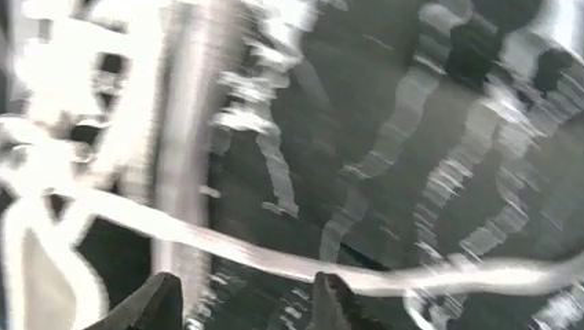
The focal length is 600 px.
In this picture, how far from the camera is pixel x=562, y=46?
A) 296mm
B) 196mm
Answer:
B
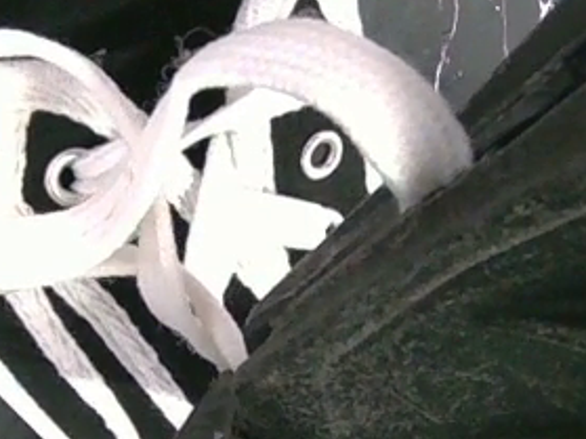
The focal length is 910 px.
In this picture, how far from the camera is pixel x=200, y=166?
A) 89mm
B) 223mm
C) 141mm
D) 57mm
Answer:
C
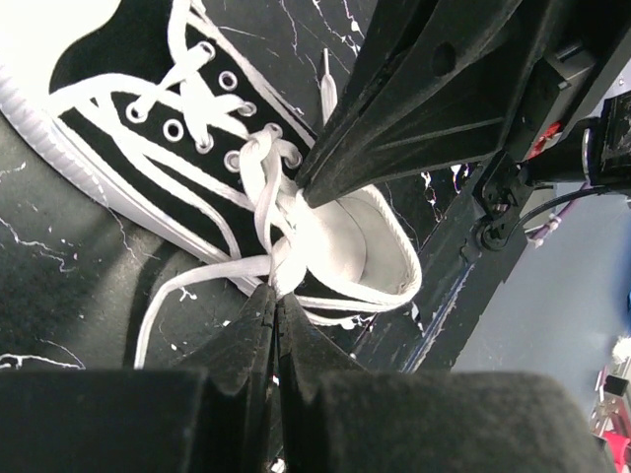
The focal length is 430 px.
In this picture, how far from the camera is pixel x=376, y=272?
A) 375mm
B) 251mm
C) 168mm
Answer:
B
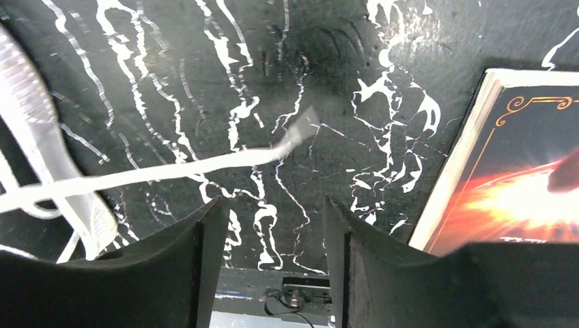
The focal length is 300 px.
In this picture, how far from the camera is pixel x=332, y=211?
A) 120mm
B) 57mm
Answer:
A
